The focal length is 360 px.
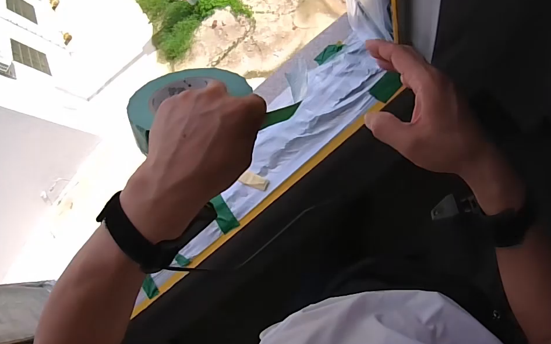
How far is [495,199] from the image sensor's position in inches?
10.12

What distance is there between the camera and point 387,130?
28.0cm

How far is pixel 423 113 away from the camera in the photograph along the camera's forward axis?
0.269 metres

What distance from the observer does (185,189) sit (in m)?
0.259

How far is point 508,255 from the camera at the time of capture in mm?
301

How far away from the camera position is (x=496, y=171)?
25.4cm

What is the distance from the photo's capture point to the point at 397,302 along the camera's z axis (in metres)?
0.373

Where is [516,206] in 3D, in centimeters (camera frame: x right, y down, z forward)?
(20.2, 2.9, 25.1)

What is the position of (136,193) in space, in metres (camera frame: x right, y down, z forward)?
(-0.105, 0.016, 0.257)

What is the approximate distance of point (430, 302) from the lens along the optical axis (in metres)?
0.363

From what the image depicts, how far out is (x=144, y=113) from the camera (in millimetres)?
333
